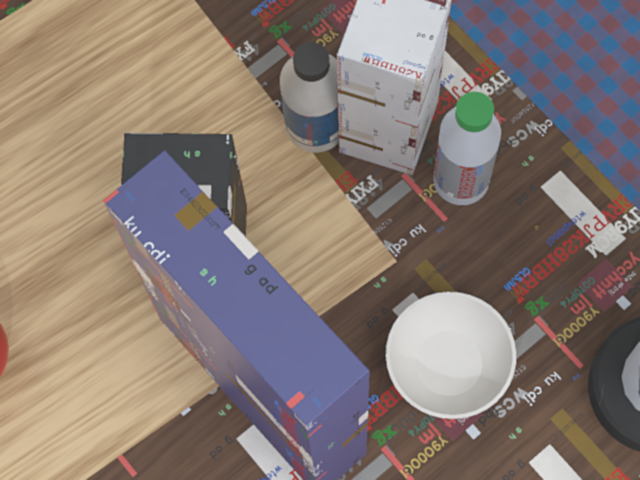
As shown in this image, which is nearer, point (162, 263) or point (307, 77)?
point (162, 263)

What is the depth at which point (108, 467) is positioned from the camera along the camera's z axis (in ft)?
4.114

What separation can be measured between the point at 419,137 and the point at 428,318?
155mm

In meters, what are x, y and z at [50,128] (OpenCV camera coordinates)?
(-0.245, -0.101, 1.351)

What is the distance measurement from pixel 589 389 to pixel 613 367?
0.032 metres

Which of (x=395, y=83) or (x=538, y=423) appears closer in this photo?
(x=395, y=83)

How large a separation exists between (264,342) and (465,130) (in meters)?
0.309

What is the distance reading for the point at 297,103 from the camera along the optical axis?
4.085 ft

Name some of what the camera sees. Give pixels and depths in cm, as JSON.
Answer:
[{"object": "box", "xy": [390, 79], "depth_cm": 115.2}]

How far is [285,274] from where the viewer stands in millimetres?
1303

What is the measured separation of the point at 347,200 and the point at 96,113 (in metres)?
0.244

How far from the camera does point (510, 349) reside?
4.083ft

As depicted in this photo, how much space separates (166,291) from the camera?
1076 millimetres

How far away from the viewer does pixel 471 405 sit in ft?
4.083

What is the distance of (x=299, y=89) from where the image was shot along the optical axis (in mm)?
1235

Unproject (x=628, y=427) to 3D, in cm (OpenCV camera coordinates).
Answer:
(25.3, 15.4, 121.9)

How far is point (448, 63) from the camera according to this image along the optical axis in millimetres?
1363

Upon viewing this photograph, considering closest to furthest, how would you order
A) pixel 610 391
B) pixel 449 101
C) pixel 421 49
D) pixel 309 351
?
1. pixel 309 351
2. pixel 421 49
3. pixel 610 391
4. pixel 449 101
